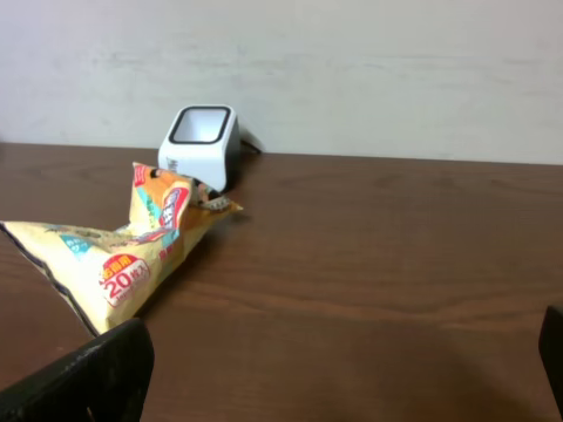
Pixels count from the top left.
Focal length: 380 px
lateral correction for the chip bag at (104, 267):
left
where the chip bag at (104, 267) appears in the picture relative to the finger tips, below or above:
above
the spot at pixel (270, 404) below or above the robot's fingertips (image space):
below
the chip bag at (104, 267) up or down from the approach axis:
down
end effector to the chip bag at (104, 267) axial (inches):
7.0
